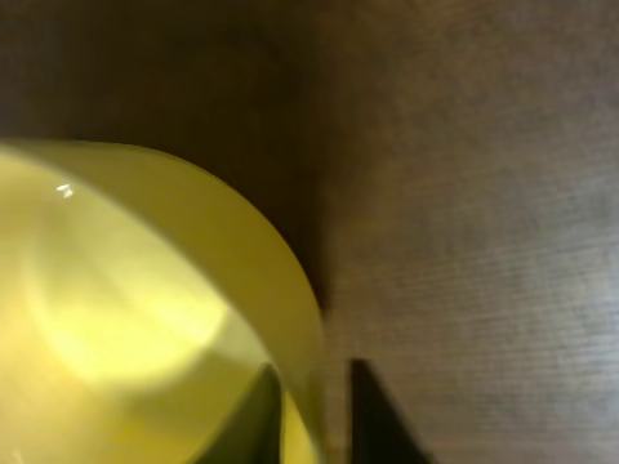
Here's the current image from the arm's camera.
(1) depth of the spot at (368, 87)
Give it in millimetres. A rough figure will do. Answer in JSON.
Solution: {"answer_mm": 88}
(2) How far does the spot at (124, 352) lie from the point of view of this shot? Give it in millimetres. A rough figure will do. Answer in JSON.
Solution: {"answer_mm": 133}
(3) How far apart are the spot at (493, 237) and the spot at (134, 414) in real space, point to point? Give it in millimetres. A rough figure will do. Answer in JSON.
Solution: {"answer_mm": 121}
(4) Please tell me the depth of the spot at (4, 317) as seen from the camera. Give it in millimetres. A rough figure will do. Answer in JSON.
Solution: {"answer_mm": 123}
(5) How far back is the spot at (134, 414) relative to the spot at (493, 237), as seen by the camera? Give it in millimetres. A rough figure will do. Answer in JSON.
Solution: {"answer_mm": 42}
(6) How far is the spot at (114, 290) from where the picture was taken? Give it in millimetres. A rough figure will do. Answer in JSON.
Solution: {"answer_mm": 124}
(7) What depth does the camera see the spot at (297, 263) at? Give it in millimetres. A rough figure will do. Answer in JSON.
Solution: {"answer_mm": 108}
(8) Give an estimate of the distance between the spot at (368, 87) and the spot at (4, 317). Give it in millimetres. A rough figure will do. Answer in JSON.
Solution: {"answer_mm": 123}
